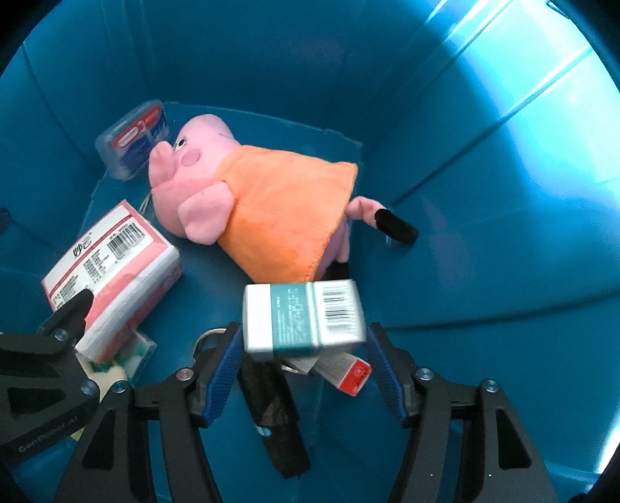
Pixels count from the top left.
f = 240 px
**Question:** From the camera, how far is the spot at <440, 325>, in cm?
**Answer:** The spot at <440, 325> sits about 10.6cm away.

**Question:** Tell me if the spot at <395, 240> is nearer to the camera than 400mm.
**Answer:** yep

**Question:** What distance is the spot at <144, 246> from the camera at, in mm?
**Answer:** It's about 158mm away.

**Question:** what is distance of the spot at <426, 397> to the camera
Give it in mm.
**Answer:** I'd estimate 62mm.

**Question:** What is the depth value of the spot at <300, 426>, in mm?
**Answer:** Looks like 200mm.

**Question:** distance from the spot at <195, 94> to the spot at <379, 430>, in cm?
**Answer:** Just about 39.5cm.

